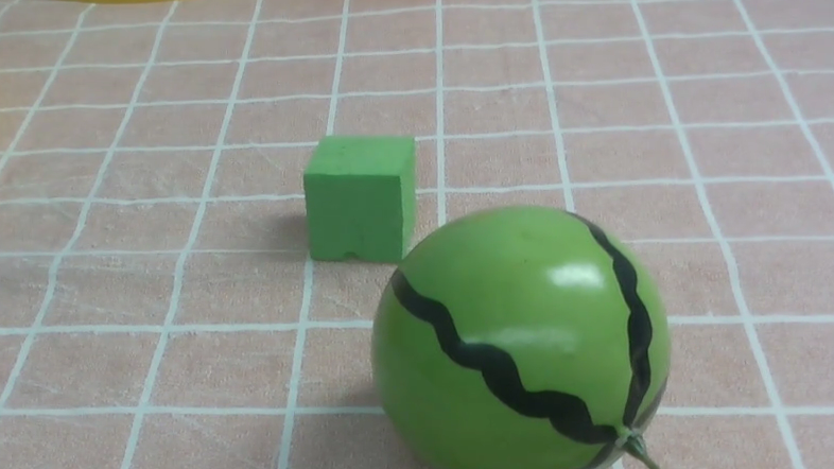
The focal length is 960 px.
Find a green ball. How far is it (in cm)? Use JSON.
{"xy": [523, 339], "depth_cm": 22.8}
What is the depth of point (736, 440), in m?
0.283
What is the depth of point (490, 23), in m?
0.489
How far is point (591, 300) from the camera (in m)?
0.231
